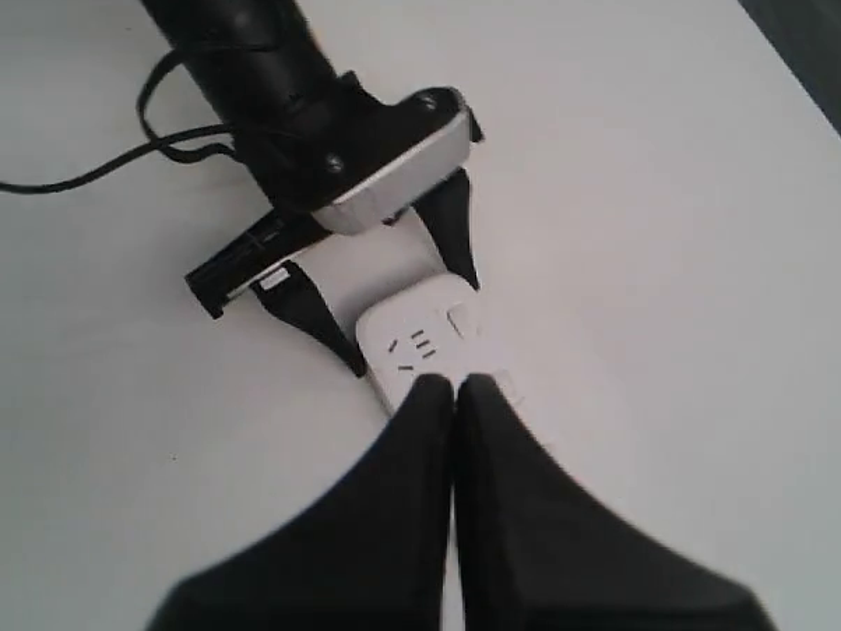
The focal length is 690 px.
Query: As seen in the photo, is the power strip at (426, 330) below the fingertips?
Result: no
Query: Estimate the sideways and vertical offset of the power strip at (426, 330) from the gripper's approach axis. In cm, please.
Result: left by 0.9 cm / down by 8.1 cm
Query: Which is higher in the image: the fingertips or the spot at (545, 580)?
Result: the fingertips
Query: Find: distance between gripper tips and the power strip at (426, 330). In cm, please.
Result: about 23.6 cm
